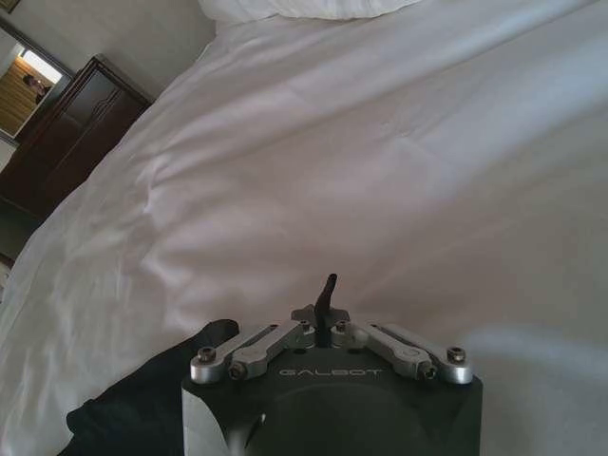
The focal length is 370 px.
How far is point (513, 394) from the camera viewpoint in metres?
0.137

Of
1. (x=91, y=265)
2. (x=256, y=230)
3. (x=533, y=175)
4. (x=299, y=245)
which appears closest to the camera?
(x=533, y=175)

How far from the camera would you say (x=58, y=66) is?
8.507ft

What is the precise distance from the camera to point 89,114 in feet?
8.026

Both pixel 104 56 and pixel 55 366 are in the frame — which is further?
pixel 104 56

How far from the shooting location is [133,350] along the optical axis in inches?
13.72

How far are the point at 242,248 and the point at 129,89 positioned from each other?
2.599 m

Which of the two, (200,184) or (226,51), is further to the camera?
(226,51)

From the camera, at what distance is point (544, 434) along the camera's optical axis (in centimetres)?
12.6

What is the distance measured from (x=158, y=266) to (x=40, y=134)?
260.3cm

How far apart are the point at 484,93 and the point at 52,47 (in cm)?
325.7

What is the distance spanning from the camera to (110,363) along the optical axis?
358mm

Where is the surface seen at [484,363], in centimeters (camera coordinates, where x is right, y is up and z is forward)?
(7.4, -5.3, 14.9)

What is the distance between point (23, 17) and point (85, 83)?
27.43 inches

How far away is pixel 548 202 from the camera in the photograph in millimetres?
166

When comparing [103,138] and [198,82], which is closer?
[198,82]

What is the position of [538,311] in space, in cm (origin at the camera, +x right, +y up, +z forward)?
(9.4, -3.1, 14.5)

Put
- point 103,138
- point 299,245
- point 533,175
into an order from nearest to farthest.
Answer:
point 533,175 < point 299,245 < point 103,138

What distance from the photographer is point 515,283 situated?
157 millimetres

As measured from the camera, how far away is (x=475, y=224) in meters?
0.186

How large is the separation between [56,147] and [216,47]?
2.000 metres

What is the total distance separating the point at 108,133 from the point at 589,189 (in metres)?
2.850

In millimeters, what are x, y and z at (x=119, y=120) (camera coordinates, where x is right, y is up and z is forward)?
(-1233, 761, 2520)
